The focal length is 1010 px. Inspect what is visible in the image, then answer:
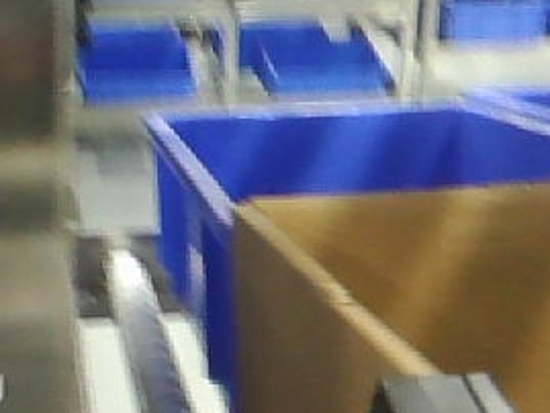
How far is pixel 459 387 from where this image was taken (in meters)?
0.11

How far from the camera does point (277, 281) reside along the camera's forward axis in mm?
500

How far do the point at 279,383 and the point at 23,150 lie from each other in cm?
30.7

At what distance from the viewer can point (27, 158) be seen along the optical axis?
0.24m

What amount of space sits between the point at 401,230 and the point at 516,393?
0.482 ft

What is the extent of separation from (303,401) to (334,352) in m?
0.08

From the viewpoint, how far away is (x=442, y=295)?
2.069ft

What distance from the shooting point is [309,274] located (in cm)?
44.3

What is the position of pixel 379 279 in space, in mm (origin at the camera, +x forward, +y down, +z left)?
(615, 42, -60)

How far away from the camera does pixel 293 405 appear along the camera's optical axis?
0.50m

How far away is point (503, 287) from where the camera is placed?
2.100 ft

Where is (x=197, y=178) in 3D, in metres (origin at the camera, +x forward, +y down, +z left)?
(0.695, -0.019, 0.053)

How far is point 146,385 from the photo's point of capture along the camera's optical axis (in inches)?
30.37

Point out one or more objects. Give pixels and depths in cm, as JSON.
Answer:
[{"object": "carton", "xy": [475, 299], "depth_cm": 63.8}]

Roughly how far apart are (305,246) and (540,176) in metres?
0.29
